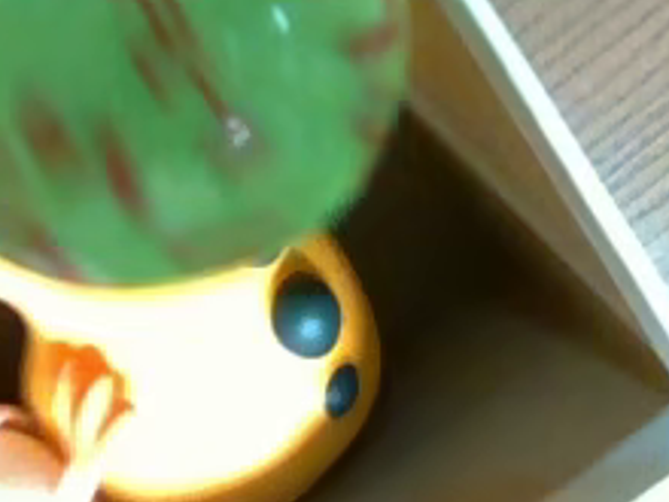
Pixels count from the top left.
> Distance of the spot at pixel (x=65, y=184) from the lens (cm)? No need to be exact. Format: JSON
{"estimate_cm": 10}
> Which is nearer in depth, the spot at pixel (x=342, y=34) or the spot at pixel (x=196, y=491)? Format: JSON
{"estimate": "spot at pixel (x=342, y=34)"}
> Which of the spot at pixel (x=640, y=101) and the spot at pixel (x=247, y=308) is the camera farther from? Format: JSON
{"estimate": "spot at pixel (x=640, y=101)"}
